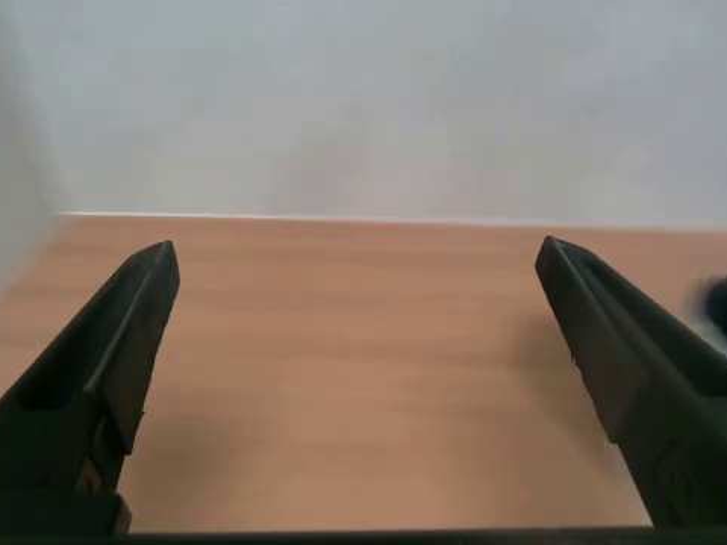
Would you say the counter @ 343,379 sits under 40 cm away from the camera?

nope

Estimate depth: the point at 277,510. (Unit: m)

0.462

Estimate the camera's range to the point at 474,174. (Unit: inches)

34.3

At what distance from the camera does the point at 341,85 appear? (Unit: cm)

76.8

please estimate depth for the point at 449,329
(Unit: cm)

68.4

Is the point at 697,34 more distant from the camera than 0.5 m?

yep

